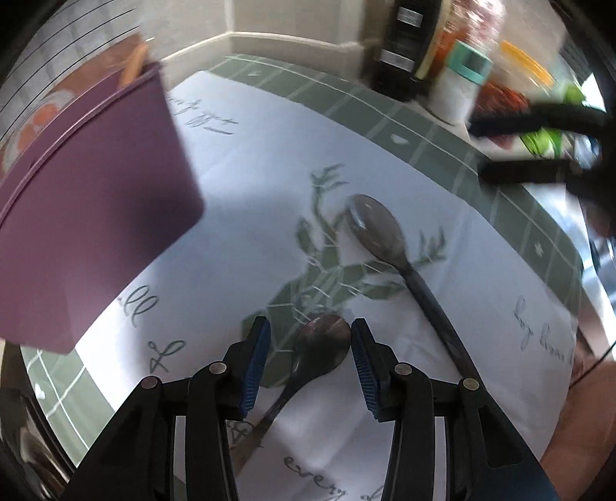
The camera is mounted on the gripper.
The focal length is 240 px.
distance from camera to the surface at [486, 207]? Give it in cm. Reply in plain English.

I'd say 17.4cm.

From the camera's point of view, how much farther is the surface at [251, 197] than the surface at [232, 306]? Give it in cm. Reply in plain English.

The gap is 3.0cm.

How far into the scene is the surface at [354, 389], counting from the camera? Give it in cm. Reply in plain English.

11.6cm from the camera.

camera to the surface at [191, 269] distance pls
Give it in cm. Reply in plain English.

I'd say 13.7cm.

From the camera's point of view, is the surface at [326, 80] or the surface at [371, 226] farther away? Reply in plain English.

The farther one is the surface at [326, 80].

